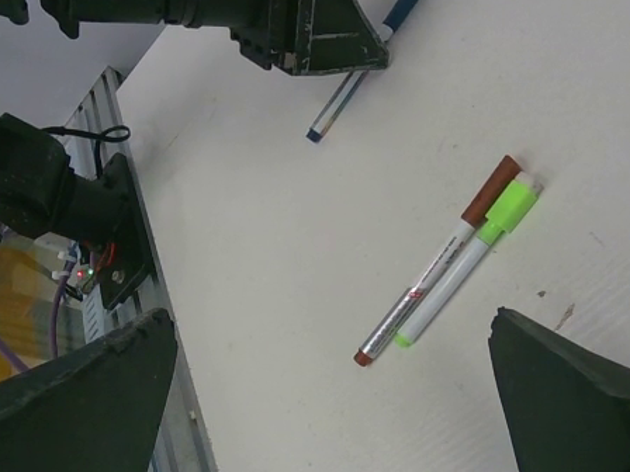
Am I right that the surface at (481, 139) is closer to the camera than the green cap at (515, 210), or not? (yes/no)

no

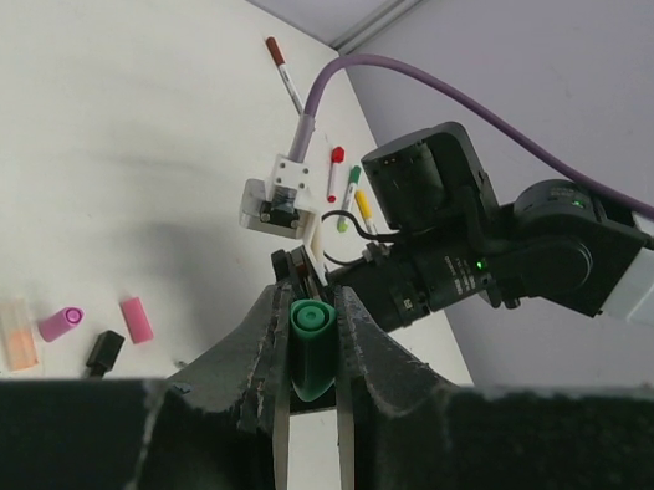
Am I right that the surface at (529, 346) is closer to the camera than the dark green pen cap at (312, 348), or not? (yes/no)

no

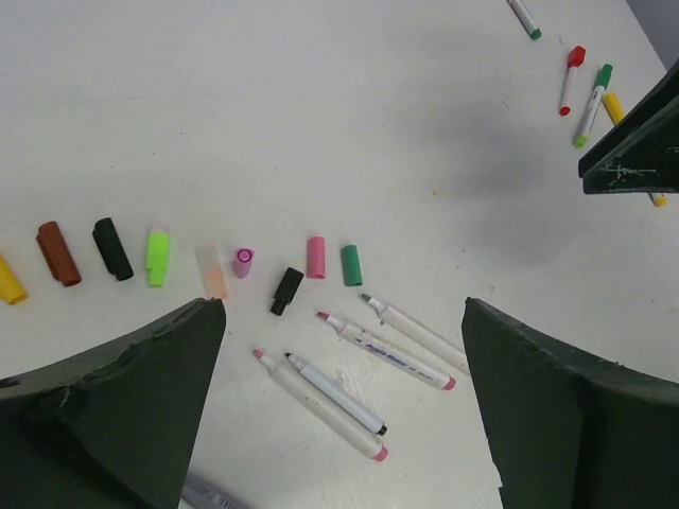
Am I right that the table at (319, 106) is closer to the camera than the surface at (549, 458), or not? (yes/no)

no

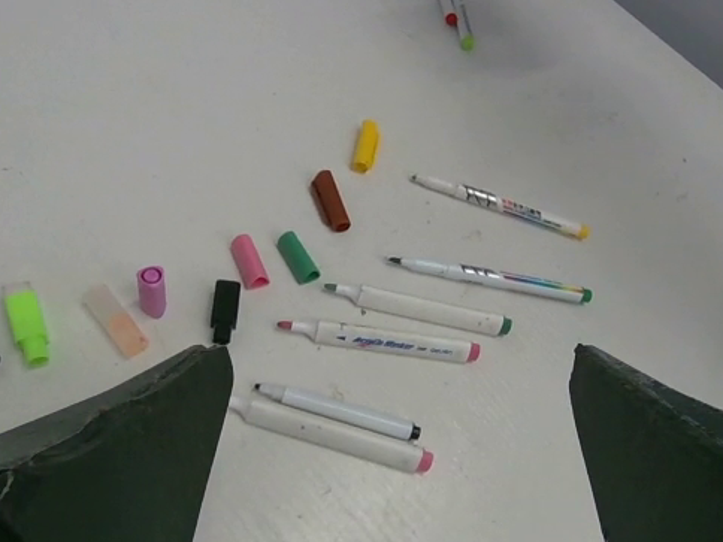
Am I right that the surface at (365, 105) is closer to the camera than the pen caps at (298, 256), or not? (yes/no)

no

